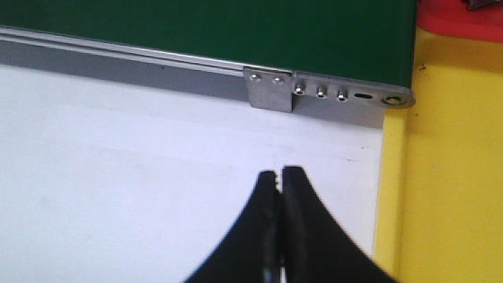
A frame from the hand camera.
[INFO] gripper-frame in-plane end effector move to the yellow tray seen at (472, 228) (inches; use signs: + is left and up): -5.1, -5.1
[INFO] end effector to the small metal bracket seen at (269, 86) axial (inches): 7.4
[INFO] the small metal bracket seen at (269, 86) lateral position vs fingertips (inches; positive means left): +0.4
